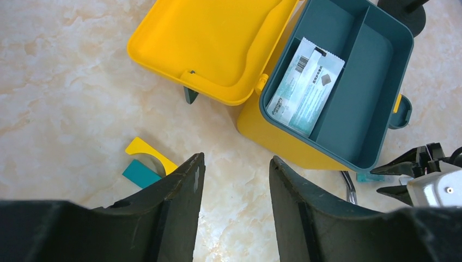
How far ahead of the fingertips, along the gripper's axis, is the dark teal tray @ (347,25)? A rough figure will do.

Projected onto the approach axis, the distance from the fingertips to the dark teal tray @ (347,25) comes to 0.24 metres.

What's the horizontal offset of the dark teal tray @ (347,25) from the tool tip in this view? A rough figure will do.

The lateral move that lines the hand up with the dark teal tray @ (347,25) is 0.15 metres right.

